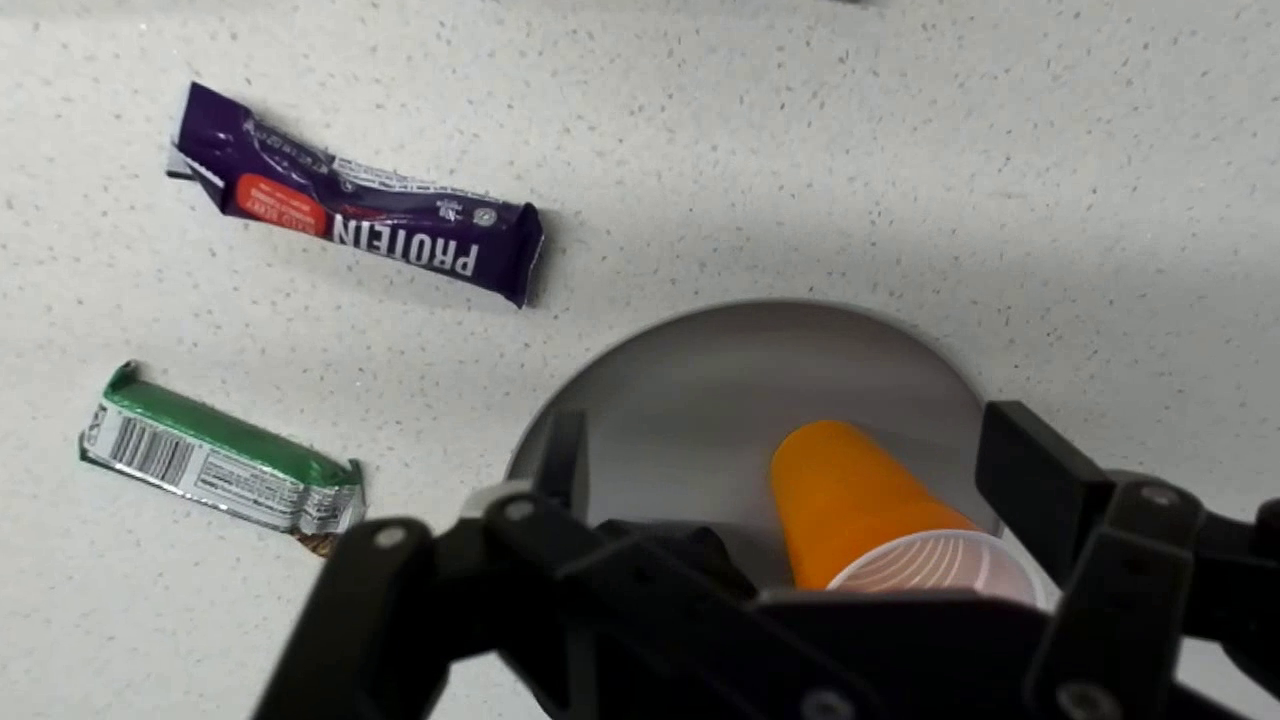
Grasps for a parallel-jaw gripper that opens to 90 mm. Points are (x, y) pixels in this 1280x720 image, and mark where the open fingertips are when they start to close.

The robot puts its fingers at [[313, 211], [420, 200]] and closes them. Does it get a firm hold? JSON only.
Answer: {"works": false, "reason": "too_narrow"}

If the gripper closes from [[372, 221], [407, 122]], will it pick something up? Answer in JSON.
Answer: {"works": false, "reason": "finger_hits_object"}

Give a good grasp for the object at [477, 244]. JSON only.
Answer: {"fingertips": [[356, 258], [382, 152]]}

